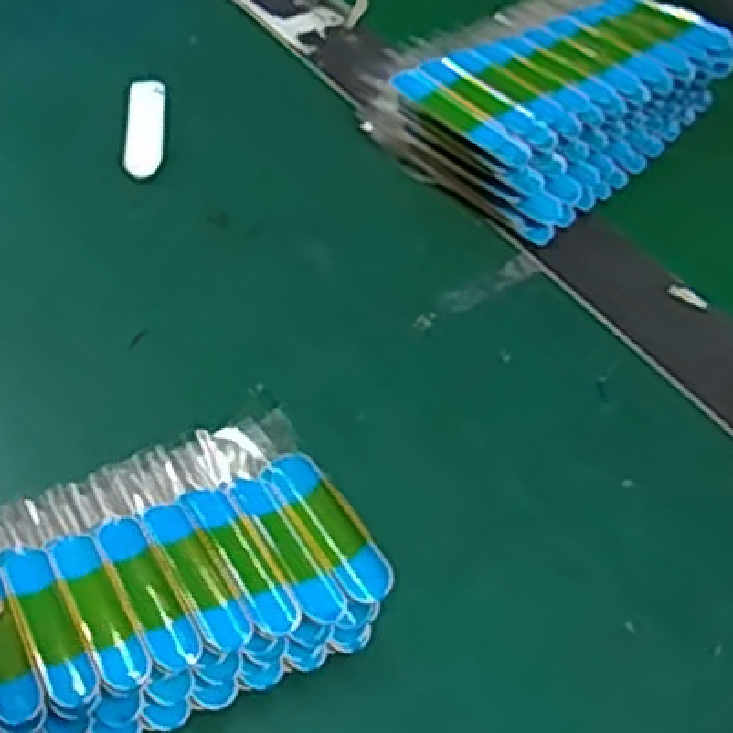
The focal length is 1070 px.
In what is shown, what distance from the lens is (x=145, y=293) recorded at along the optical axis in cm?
41.8

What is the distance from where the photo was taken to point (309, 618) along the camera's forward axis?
1.004ft

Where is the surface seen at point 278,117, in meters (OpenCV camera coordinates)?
(-0.041, -0.107, 0.495)

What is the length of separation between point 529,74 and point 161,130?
0.516ft

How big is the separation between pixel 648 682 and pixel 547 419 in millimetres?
104

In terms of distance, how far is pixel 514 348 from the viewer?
16.97 inches

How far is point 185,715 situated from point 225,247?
208mm

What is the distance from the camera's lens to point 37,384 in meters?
0.387

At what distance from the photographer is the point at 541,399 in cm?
41.7

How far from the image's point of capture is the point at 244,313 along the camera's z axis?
0.419m

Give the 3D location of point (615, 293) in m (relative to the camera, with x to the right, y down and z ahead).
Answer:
(0.096, -0.026, 0.462)

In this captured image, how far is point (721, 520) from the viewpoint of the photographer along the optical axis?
0.392 meters

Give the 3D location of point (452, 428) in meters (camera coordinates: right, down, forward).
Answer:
(0.030, 0.024, 0.402)

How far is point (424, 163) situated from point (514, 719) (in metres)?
0.245

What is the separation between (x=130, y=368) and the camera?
0.396 metres

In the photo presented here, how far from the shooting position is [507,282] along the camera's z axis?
454 millimetres
